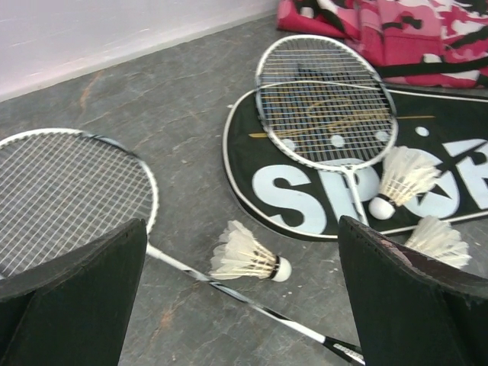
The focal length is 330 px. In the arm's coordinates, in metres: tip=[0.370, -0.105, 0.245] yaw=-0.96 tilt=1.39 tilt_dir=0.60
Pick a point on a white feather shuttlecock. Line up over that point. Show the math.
White feather shuttlecock: pixel (434, 239)
Spot straight below the gripper: (236, 307)
Gap right in the image ≈ 0.210 m
Gap up in the image ≈ 0.059 m
Image right, in the arm's axes = (cos(yaw), sin(yaw)) = (cos(-0.96), sin(-0.96)) = (0.574, -0.819)
Image up, in the arm's axes = (-sin(yaw), cos(yaw)) = (0.819, 0.574)
Move = gap right × image right + gap up × image up = 0.210 × (0.574, -0.819) + 0.059 × (0.819, 0.574) = (0.169, -0.138) m
Target = tip + move = (0.370, -0.105) + (0.169, -0.138) = (0.539, -0.243) m
Length of the move = √(0.169² + (-0.138)²) = 0.218 m
Already lined up (within 0.02 m)? 0.218 ≥ 0.02, so no
